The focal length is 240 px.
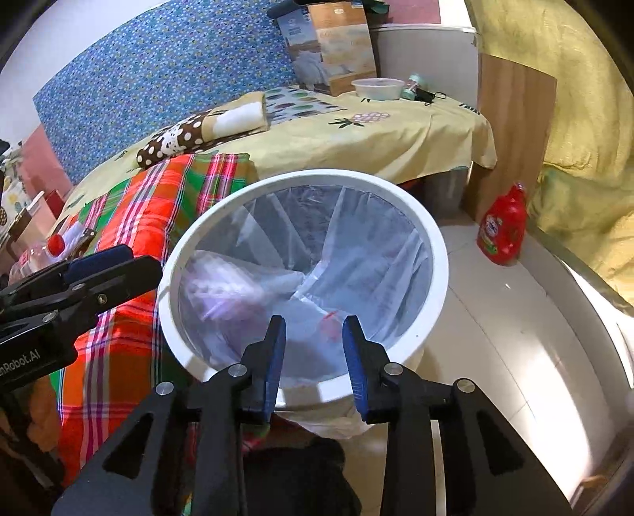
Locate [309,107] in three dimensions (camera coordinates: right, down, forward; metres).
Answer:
(-0.003, -0.602, 0.804)

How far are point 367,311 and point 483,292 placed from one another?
24.90 inches

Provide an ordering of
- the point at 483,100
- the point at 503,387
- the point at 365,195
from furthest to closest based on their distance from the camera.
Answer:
the point at 483,100, the point at 503,387, the point at 365,195

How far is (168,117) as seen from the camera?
3.455ft

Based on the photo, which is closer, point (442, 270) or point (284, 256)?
point (442, 270)

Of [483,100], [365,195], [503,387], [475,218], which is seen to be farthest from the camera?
[475,218]

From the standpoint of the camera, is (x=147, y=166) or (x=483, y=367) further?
(x=147, y=166)

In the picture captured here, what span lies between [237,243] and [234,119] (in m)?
0.554

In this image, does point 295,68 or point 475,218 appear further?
point 295,68

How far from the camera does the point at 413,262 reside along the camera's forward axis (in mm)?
201

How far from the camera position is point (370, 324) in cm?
28.4

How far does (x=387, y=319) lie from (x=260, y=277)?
169 millimetres

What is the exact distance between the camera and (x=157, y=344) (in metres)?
0.174

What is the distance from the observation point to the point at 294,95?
1012 mm

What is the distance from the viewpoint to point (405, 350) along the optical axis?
121 millimetres

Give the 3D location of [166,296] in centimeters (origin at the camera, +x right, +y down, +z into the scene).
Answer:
(-11.9, 2.6, 17.6)

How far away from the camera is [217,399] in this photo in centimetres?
6.2

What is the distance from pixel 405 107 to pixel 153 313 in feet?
2.885

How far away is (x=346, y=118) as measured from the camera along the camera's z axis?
24.72 inches

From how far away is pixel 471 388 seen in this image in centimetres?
6.1

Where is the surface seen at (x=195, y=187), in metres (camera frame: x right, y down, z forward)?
(-0.226, -0.150, 0.426)

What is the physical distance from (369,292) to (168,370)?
0.748 feet

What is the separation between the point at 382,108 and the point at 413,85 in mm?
262
